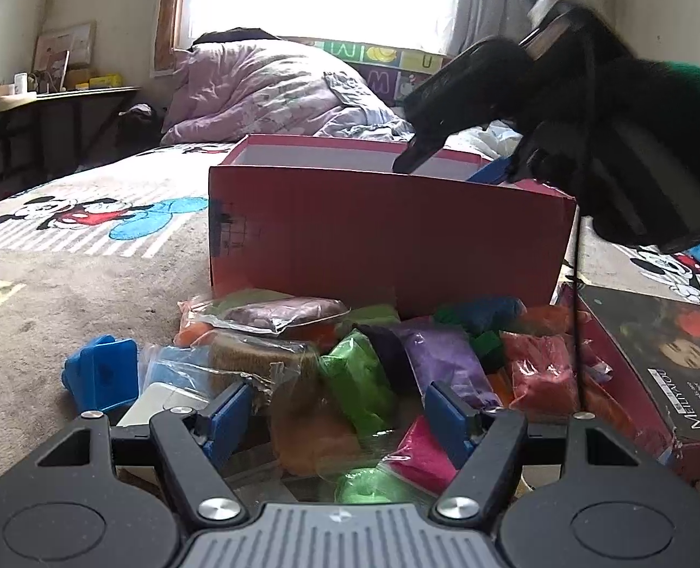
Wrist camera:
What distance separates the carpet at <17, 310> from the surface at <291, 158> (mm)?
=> Roughly 315 mm.
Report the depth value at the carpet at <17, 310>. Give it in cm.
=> 23.8 cm, roughly.
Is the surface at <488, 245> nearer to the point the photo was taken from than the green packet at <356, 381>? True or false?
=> False.
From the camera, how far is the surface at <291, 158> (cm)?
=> Depth: 43.0 cm.
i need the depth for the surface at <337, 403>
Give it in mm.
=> The depth is 181 mm.
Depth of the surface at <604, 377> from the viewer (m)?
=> Estimated at 0.215 m.
